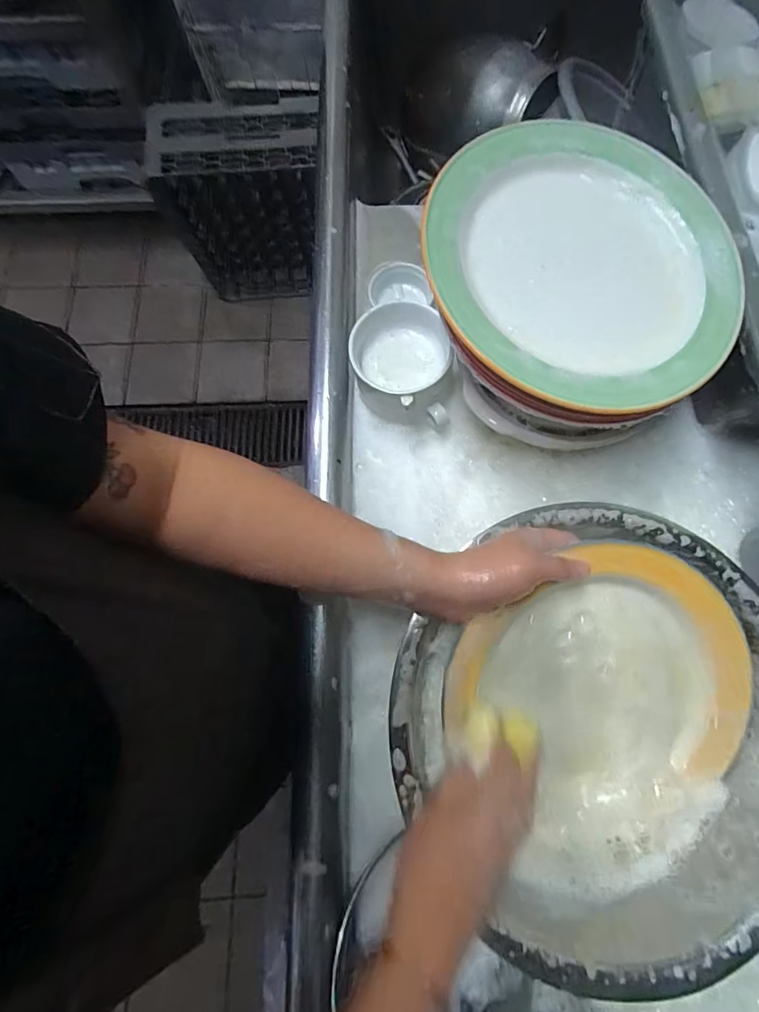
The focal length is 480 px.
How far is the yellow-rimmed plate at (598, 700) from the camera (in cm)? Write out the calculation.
Endpoints: (600, 543), (600, 900)
Real span ≈ 29.8 cm
Apparent span = 900 - 543 = 357 px
Depth = focal length * real span / apparent span = 480 * 29.8 / 357 = 40.1 cm
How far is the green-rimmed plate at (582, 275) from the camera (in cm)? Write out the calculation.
Endpoints: (424, 269), (742, 269)
Real span ≈ 25.2 cm
Apparent span = 742 - 424 = 318 px
Depth = focal length * real span / apparent span = 480 * 25.2 / 318 = 38.0 cm
